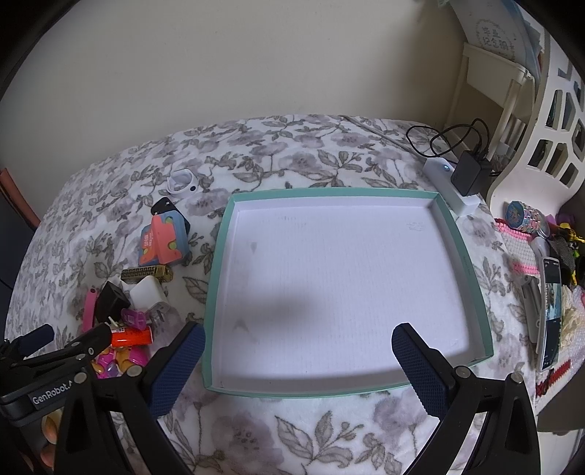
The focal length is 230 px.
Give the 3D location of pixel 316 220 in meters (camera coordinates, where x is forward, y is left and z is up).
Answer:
(0.284, -0.026, 0.047)

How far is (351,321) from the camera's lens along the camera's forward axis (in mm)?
217

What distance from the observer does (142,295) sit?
0.22 metres

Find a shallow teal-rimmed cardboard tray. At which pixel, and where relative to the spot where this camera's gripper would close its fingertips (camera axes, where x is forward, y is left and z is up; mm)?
[464, 256], offset (93, -206, 38)

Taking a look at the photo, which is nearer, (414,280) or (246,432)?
(246,432)

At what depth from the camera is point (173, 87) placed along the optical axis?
1.270 feet

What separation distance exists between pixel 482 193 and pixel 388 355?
0.37m

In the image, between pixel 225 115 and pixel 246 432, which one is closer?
pixel 246 432

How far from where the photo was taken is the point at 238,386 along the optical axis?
19.0 cm

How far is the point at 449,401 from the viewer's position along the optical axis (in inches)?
2.04

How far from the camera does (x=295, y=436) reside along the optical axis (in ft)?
0.53

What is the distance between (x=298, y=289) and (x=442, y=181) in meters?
0.29

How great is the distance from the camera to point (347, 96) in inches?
17.19

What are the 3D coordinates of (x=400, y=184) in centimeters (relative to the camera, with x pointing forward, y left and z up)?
(32.1, -16.8, 11.8)

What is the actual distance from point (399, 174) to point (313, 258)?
221mm

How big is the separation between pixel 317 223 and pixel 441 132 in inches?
19.65

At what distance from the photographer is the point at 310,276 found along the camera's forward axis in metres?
0.25

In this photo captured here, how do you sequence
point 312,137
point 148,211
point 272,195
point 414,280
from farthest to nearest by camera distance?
point 312,137
point 148,211
point 272,195
point 414,280
